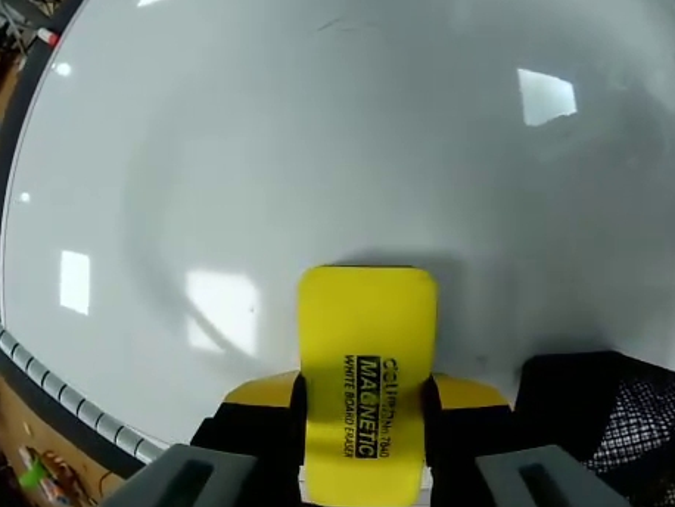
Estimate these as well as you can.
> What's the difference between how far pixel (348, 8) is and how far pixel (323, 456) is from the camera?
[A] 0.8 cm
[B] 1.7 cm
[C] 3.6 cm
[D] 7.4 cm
C
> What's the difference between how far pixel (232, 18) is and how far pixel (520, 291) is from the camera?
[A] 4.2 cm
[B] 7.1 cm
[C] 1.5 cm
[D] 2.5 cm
D
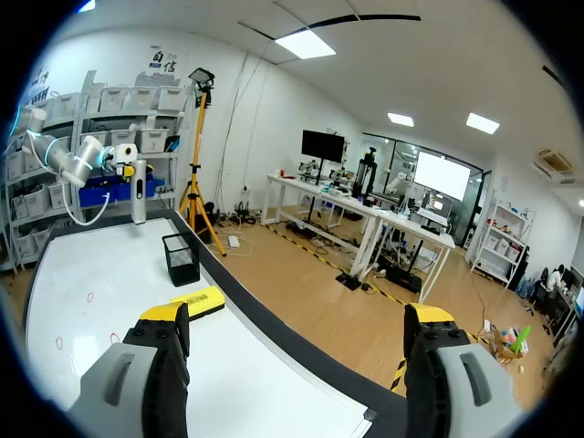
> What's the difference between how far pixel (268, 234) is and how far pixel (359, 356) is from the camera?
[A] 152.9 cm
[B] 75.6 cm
A
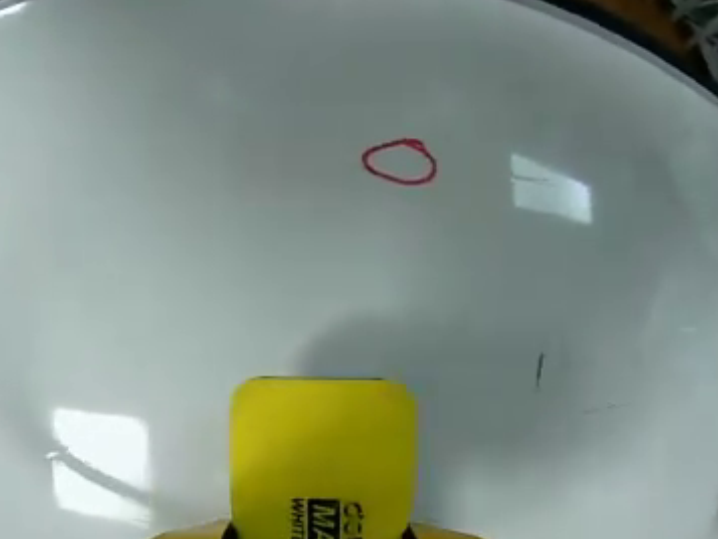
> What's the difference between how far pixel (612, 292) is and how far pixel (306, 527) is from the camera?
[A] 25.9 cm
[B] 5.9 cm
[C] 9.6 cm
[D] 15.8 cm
C
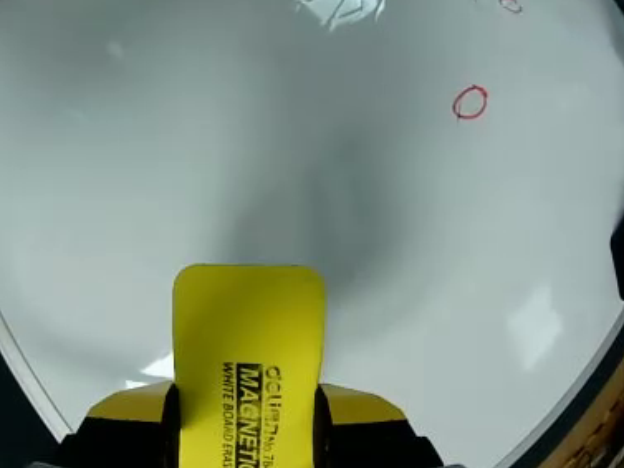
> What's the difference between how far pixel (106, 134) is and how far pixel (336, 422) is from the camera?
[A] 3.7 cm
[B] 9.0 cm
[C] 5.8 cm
B
